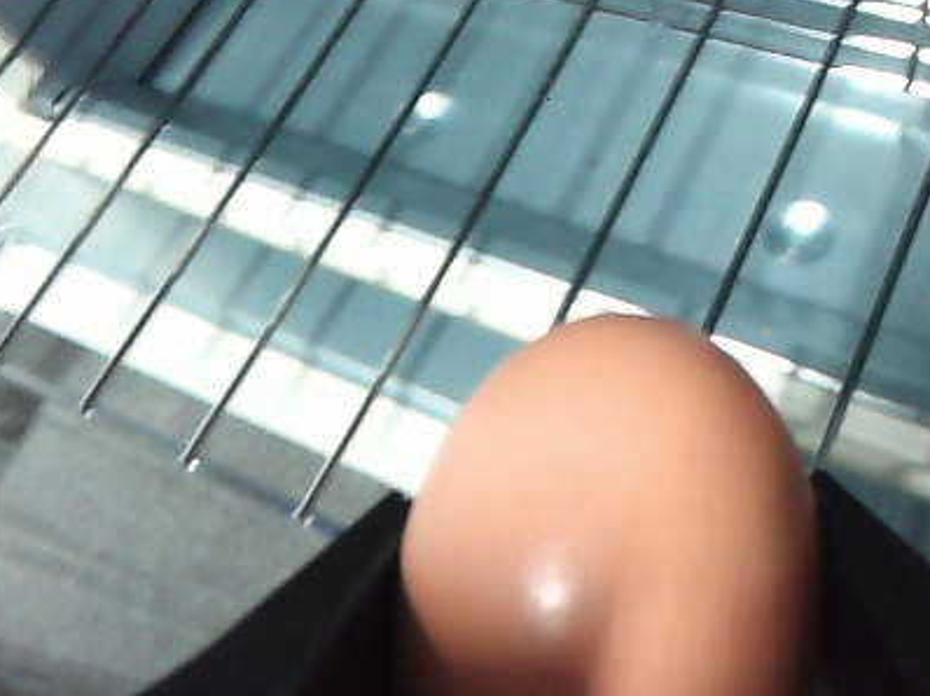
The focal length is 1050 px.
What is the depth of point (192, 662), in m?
0.083
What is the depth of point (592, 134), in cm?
26.0
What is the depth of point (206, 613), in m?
0.238
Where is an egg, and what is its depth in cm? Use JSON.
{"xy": [608, 559], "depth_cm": 8.6}
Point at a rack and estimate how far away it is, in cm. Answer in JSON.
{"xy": [608, 103], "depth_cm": 26.3}
